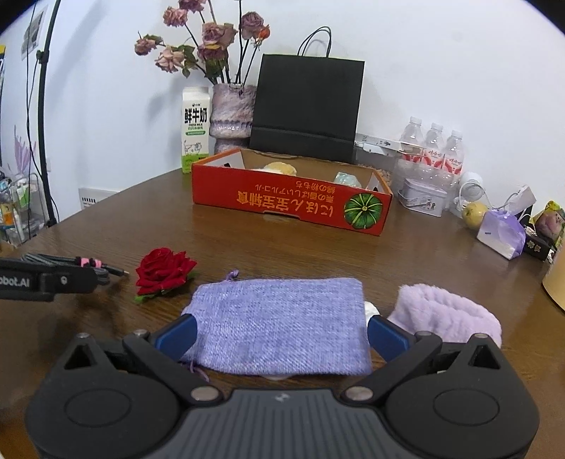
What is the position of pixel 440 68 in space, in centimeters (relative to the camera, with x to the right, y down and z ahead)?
(42.3, -50.2, 47.6)

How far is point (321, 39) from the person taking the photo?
1.738 ft

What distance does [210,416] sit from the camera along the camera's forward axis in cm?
4.7

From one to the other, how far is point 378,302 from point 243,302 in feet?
0.463

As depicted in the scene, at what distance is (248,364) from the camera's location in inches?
6.11

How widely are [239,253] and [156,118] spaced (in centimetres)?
76.0

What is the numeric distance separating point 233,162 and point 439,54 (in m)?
0.636

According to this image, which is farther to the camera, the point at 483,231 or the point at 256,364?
the point at 483,231

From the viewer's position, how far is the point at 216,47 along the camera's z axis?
43.5cm

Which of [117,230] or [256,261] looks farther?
[117,230]

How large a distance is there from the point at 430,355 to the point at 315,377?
4.56 inches

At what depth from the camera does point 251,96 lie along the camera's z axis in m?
0.579

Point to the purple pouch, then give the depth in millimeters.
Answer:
[279,321], 179 millimeters

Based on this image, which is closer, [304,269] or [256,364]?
[256,364]

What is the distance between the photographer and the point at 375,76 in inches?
21.57

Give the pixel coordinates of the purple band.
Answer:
(445, 314)

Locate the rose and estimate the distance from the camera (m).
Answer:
(163, 270), 0.215 m

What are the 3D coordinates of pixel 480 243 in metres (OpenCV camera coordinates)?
(0.421, -0.024, 0.444)

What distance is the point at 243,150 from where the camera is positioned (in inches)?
23.47

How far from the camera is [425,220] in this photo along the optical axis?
51.1 cm
